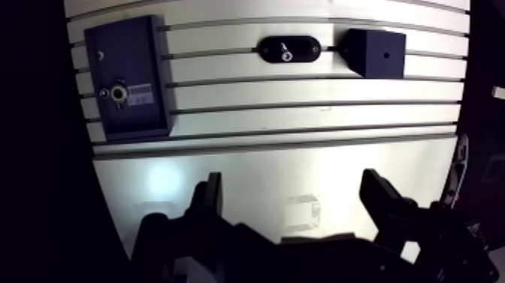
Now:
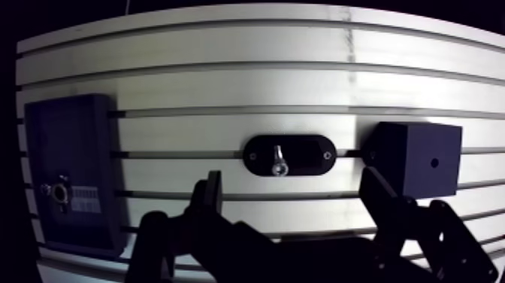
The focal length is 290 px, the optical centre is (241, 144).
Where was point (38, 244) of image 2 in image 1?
[92, 144]
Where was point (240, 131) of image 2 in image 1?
[255, 34]
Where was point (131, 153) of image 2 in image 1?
[175, 55]
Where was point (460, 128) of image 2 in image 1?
[404, 35]
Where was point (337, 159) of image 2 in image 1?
[322, 52]
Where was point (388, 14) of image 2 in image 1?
out of view
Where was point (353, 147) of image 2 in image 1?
[332, 44]
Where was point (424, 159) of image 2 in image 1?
[379, 53]
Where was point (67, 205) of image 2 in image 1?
[123, 102]
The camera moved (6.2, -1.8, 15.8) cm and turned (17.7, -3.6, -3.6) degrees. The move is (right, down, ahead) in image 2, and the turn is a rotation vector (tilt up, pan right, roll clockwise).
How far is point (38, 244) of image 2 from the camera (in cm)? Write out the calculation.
Match in image 1: (92, 144)
Lens distortion: too large to triangulate
Depth ≈ 36.6 cm
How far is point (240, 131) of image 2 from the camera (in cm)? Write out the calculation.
Match in image 1: (255, 34)
Lens distortion: too large to triangulate
Depth ≈ 32.2 cm
